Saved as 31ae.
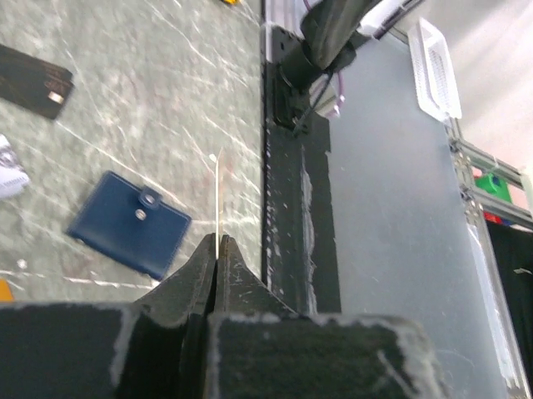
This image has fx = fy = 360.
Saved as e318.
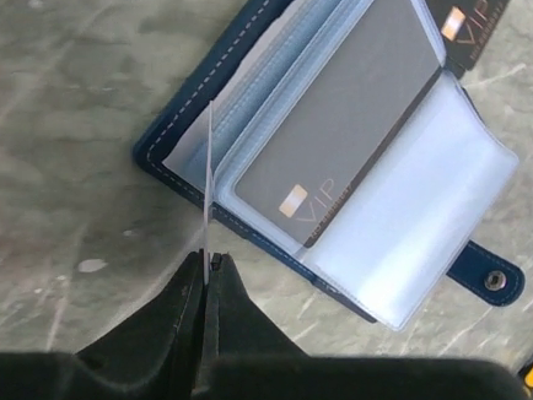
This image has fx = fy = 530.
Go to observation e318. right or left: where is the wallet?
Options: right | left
right
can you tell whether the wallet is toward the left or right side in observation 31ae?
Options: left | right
left
